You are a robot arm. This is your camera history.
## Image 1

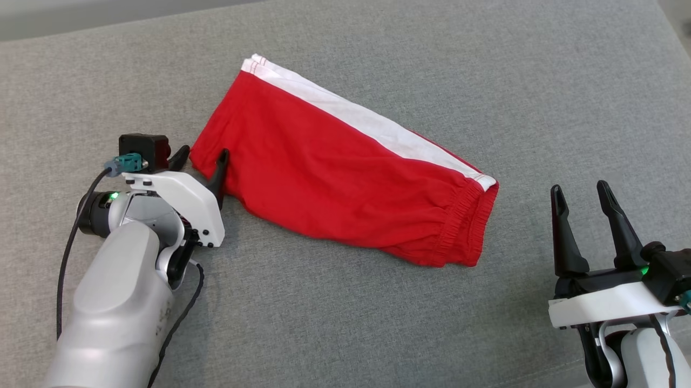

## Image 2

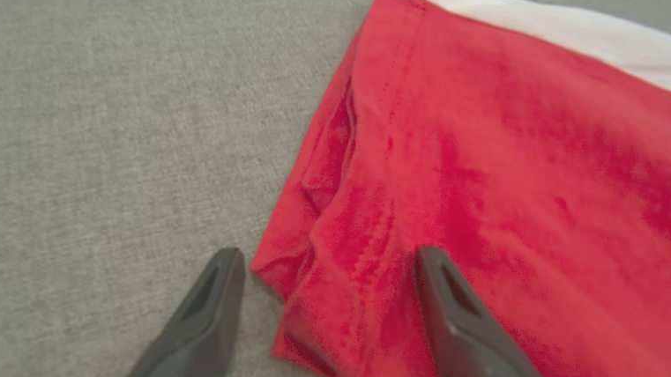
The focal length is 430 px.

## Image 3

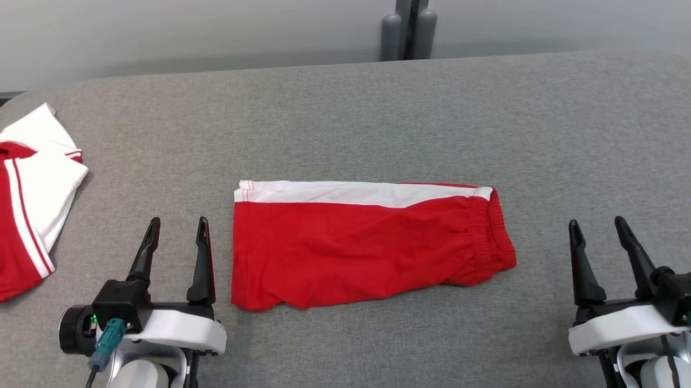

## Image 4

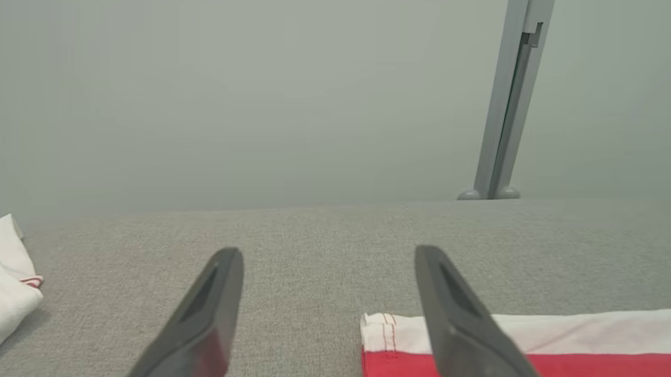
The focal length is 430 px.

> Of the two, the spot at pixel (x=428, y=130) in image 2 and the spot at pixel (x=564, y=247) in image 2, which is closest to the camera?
The spot at pixel (x=564, y=247) in image 2 is nearer.
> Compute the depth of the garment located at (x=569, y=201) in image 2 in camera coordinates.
It's about 11.9cm away.
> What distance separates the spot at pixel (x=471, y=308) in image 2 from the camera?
Roughly 8.2cm.
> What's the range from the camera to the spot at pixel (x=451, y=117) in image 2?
I'd say 13.5cm.
